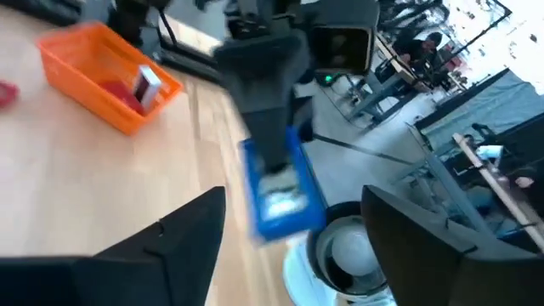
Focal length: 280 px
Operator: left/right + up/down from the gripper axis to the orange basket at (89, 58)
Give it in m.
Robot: 0.28 to the left and 0.04 up
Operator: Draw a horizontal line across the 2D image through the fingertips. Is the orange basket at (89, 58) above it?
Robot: yes
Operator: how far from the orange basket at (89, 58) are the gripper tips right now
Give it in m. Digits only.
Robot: 0.44
